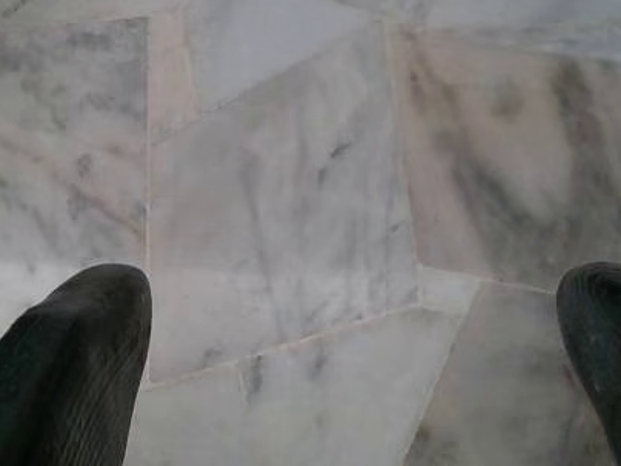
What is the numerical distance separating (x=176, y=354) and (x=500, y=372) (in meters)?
0.36

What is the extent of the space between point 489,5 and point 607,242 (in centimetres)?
34.7

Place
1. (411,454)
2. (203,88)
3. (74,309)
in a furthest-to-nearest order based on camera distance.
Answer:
(203,88) > (411,454) > (74,309)

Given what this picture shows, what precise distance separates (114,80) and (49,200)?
185mm

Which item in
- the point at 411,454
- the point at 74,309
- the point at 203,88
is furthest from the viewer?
the point at 203,88

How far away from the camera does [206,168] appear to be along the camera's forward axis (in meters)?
0.77

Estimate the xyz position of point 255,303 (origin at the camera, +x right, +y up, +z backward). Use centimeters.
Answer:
(-6.5, -8.3, -71.5)

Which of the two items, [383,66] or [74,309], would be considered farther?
[383,66]

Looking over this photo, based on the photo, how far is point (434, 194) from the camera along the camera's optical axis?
757mm

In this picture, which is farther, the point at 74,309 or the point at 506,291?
the point at 506,291

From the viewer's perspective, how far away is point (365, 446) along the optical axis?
666 mm

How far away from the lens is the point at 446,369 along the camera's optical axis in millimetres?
690

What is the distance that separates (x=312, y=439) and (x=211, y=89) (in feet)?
1.48

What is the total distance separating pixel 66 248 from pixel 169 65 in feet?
0.92

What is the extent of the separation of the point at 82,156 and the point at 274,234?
0.898 ft

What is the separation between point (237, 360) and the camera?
0.69 metres

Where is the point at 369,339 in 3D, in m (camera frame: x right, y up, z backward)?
(0.064, -0.120, -0.701)

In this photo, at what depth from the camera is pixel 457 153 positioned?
0.78m

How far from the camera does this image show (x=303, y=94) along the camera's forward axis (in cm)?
80.4

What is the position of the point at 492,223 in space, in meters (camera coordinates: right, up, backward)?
(0.210, 0.010, -0.744)

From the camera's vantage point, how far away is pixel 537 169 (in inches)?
30.21

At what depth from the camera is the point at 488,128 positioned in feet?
2.58

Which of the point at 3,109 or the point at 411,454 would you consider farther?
the point at 3,109
